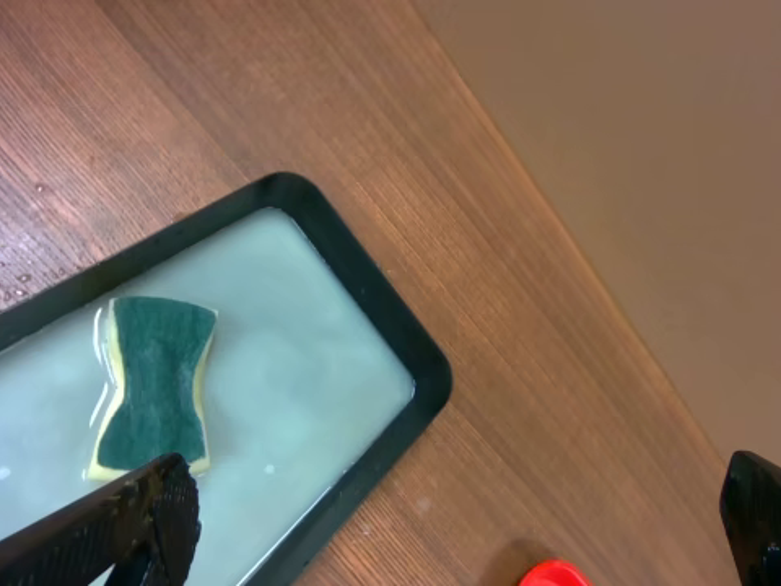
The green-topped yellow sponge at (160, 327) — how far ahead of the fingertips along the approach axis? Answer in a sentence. The gripper's remaining advance to be level with the green-topped yellow sponge at (160, 327) is 16.7 cm.
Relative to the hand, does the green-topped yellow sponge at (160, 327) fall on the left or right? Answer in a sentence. To line up with the green-topped yellow sponge at (160, 327), the gripper must shift left.
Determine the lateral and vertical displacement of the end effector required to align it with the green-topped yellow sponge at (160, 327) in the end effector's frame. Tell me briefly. You'd move 15.6 cm to the left and 6.4 cm down.
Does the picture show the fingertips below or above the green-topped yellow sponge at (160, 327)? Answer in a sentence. The fingertips appear below the green-topped yellow sponge at (160, 327) in the picture.
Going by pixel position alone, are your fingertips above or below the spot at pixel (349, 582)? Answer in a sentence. The fingertips appear above the spot at pixel (349, 582) in the camera image.
